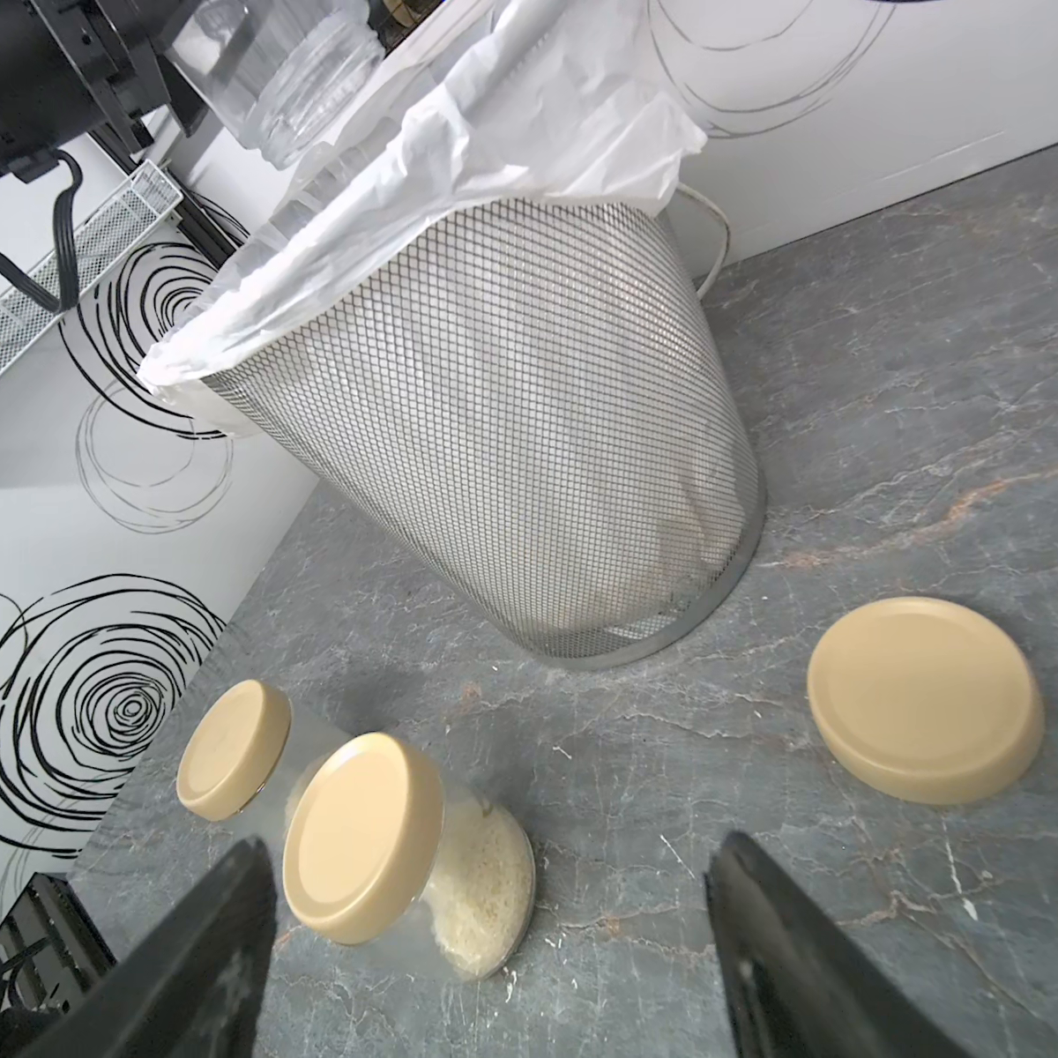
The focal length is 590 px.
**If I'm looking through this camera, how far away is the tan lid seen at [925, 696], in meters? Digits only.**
0.251

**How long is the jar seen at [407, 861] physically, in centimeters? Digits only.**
13.0

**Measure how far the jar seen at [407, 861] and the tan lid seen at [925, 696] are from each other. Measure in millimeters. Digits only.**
230

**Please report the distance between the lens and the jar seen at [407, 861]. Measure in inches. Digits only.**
10.0

